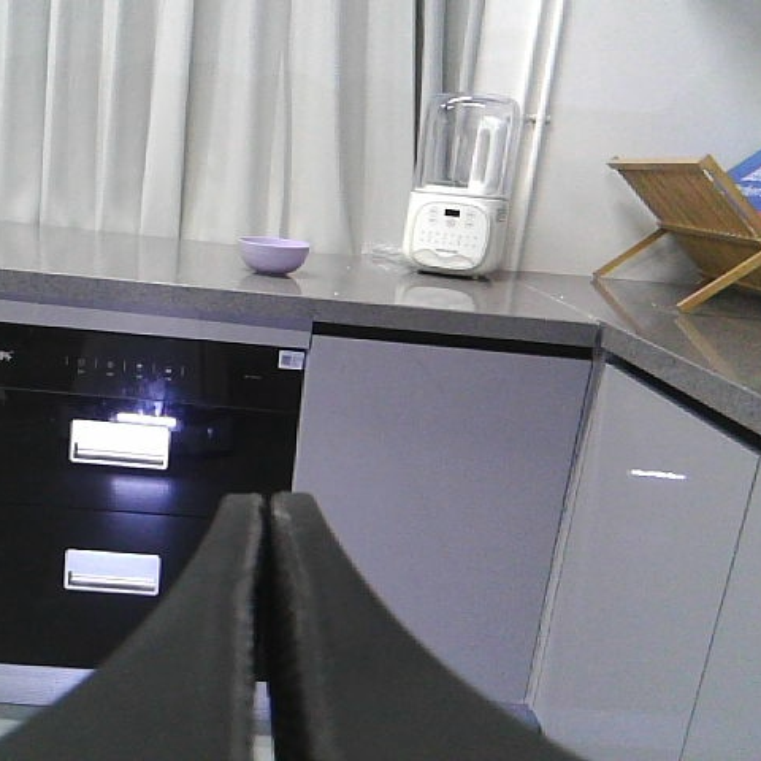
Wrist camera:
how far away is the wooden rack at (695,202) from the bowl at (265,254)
0.84m
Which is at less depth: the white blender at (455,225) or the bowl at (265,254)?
the bowl
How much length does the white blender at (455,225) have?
0.36m
